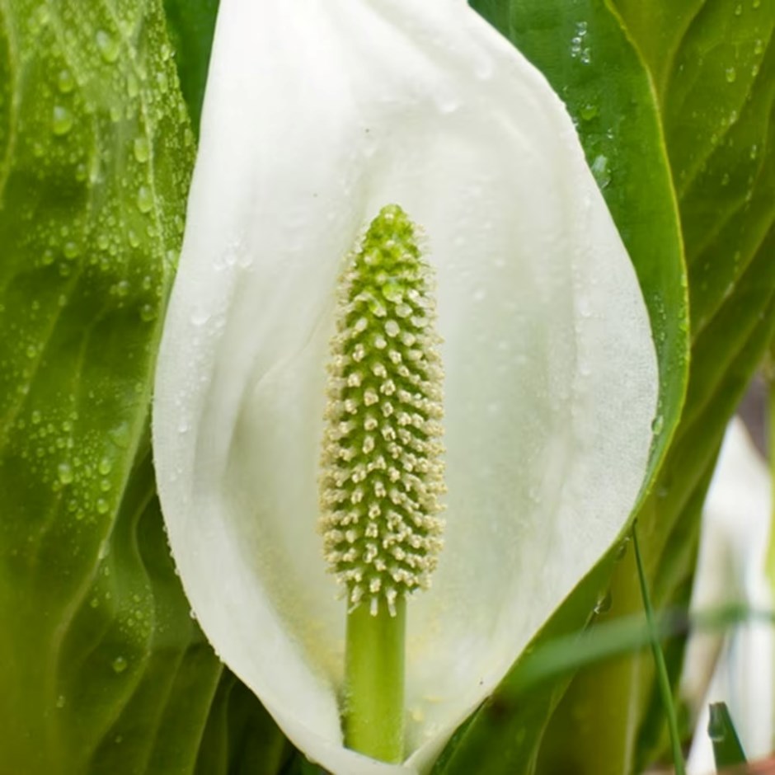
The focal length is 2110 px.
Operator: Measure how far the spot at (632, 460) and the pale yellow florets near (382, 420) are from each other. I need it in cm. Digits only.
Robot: 4.1
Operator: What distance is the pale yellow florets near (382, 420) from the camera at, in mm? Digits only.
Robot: 335
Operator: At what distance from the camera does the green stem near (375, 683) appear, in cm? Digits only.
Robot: 34.9
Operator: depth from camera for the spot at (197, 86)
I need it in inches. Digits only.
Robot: 14.0
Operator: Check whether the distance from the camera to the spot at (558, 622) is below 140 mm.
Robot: No.
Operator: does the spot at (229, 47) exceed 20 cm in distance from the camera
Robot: Yes.
